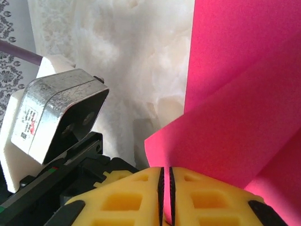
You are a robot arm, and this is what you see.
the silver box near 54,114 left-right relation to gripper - left
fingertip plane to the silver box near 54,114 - 2.0 cm
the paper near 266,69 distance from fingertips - 5.8 cm
